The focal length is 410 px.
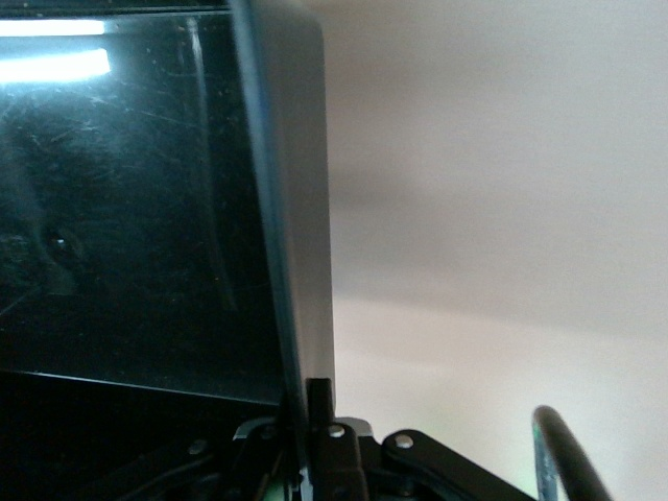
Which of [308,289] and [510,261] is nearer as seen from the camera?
[308,289]

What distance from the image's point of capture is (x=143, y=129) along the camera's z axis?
209 mm

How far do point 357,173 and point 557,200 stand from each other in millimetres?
151

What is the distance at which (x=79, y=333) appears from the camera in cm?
28.5

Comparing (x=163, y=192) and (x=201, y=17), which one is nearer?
(x=201, y=17)

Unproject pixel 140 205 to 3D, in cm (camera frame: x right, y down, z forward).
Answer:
(-11.3, -2.7, 23.1)

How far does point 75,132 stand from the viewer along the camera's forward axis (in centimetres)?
21.4

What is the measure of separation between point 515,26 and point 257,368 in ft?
0.876

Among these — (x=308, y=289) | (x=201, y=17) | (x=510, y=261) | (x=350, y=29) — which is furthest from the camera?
(x=510, y=261)

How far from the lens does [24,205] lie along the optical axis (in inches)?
9.48

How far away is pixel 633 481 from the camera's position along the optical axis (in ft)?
1.442

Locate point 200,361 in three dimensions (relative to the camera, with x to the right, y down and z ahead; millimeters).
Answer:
(-93, 75, 277)

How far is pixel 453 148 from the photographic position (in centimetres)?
29.3

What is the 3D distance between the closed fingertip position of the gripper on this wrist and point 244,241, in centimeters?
10.3

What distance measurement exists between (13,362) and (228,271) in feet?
0.671

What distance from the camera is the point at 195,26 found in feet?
0.590

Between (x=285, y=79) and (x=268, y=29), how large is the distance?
0.015m

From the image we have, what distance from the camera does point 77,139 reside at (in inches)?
8.52

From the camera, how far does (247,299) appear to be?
0.248 m

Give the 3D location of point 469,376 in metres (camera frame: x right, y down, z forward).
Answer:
(0.138, 0.130, 0.420)

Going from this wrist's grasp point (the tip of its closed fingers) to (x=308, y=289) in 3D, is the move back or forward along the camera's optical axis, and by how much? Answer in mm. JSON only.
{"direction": "back", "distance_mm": 26}

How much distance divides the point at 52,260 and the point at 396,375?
342 millimetres

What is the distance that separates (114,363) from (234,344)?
3.99 inches

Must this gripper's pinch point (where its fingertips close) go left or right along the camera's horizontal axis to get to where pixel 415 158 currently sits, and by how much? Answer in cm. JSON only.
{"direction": "right", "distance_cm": 7.1}

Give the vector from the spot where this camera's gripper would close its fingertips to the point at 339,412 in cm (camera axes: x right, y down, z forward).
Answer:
(1.5, 14.7, 35.4)

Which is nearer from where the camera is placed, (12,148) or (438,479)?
(438,479)

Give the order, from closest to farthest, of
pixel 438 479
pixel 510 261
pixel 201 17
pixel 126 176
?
pixel 438 479
pixel 201 17
pixel 126 176
pixel 510 261
